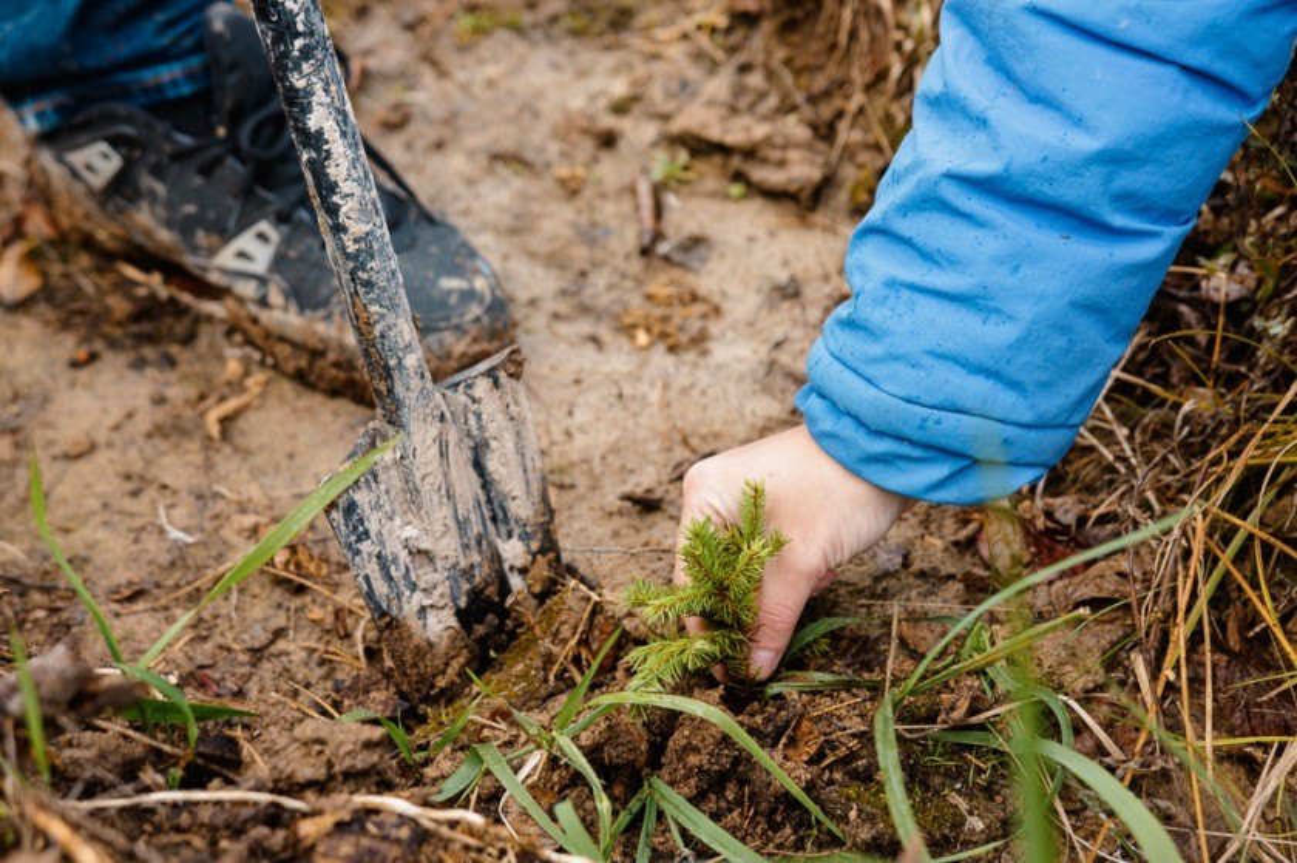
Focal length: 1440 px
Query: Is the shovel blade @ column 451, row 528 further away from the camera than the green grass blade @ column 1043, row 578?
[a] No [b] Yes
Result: b
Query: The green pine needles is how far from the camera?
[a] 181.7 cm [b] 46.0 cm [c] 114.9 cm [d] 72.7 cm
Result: d
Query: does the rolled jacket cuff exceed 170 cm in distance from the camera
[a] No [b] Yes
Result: a
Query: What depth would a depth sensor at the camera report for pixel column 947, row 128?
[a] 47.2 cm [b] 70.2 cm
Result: b
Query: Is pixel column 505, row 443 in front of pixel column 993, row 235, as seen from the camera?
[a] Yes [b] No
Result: b
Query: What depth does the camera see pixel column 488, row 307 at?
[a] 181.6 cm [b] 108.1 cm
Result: b
